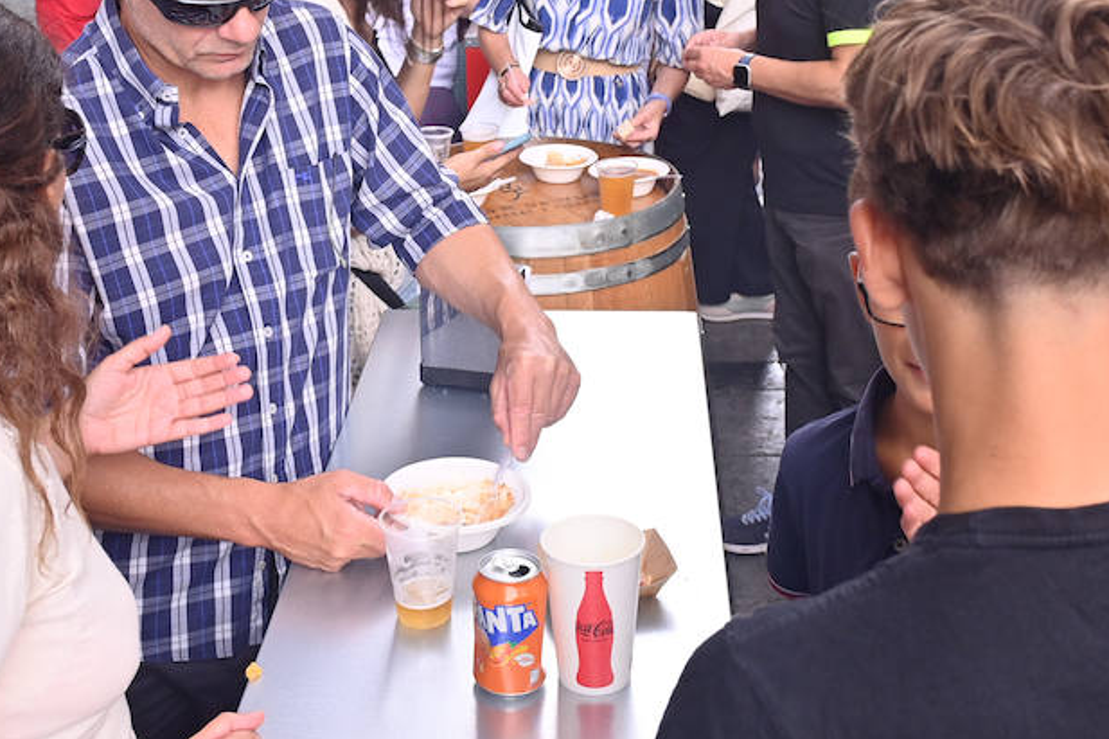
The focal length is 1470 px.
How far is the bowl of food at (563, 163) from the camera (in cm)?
367.1
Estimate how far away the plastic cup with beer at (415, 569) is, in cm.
197.7
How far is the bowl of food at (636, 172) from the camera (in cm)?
352.7
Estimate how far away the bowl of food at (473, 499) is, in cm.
216.0
